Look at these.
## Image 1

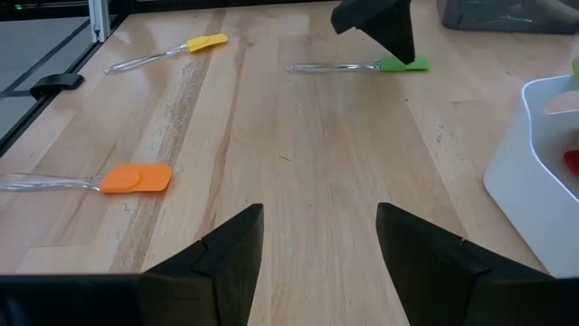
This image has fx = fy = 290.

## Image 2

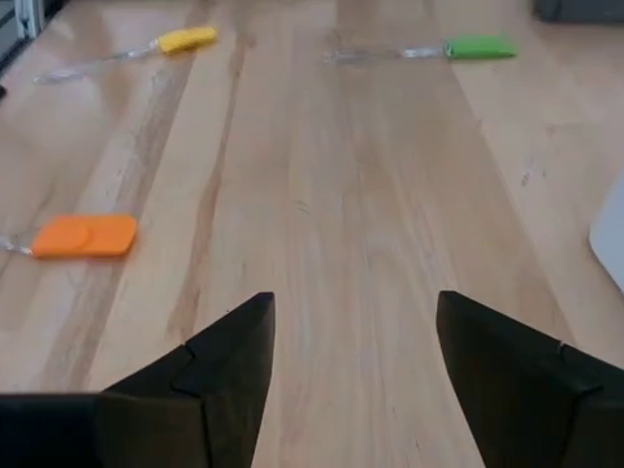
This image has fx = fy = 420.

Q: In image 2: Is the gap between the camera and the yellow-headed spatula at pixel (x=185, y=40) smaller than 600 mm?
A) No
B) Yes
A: B)
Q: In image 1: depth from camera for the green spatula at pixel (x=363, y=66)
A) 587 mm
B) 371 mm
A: B)
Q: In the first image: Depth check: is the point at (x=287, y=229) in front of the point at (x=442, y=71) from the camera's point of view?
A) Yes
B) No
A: A)
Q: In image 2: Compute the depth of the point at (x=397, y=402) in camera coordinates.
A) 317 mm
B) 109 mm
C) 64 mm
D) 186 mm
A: D)
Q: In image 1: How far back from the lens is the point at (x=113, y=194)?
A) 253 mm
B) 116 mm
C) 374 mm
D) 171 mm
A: A)
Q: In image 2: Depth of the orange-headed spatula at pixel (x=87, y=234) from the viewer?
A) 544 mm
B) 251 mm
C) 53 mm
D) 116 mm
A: B)
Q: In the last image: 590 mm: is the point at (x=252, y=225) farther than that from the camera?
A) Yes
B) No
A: B)
